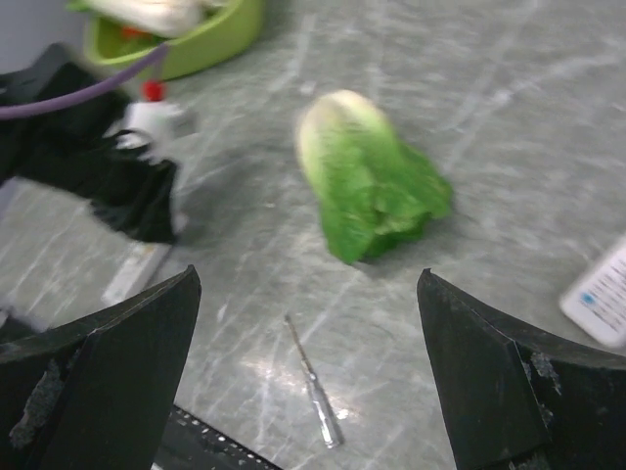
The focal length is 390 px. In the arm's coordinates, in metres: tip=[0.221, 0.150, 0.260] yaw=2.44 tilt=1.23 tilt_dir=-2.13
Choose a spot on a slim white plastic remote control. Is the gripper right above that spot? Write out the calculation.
Slim white plastic remote control: at (594, 303)
Spot straight below the gripper: (415, 329)
Error right in the picture ≈ 0.145 m
Error up in the picture ≈ 0.014 m
Picture right, in the arm's axes = (cos(yaw), sin(yaw)) = (cos(2.44), sin(2.44)) = (-0.764, 0.645)
Picture up, in the arm's axes = (-sin(yaw), cos(yaw)) = (-0.645, -0.764)
Move = error right × picture right + error up × picture up = 0.145 × (-0.764, 0.645) + 0.014 × (-0.645, -0.764) = (-0.120, 0.083) m
New position = tip + move = (0.221, 0.150) + (-0.120, 0.083) = (0.101, 0.233) m
Length of the move = √((-0.120)² + 0.083²) = 0.146 m
Lined up (within 0.02 m)? 0.146 ≥ 0.02, so no
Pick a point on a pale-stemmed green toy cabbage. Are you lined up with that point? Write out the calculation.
Pale-stemmed green toy cabbage: at (379, 190)
Spot straight below the gripper: (415, 329)
Error right in the picture ≈ -0.006 m
Error up in the picture ≈ 0.105 m
Picture right, in the arm's axes = (cos(yaw), sin(yaw)) = (cos(2.44), sin(2.44)) = (-0.764, 0.645)
Picture up, in the arm's axes = (-sin(yaw), cos(yaw)) = (-0.645, -0.764)
Move = error right × picture right + error up × picture up = -0.006 × (-0.764, 0.645) + 0.105 × (-0.645, -0.764) = (-0.063, -0.084) m
New position = tip + move = (0.221, 0.150) + (-0.063, -0.084) = (0.158, 0.066) m
Length of the move = √((-0.063)² + (-0.084)²) = 0.105 m
Lined up (within 0.02 m)? 0.105 ≥ 0.02, so no
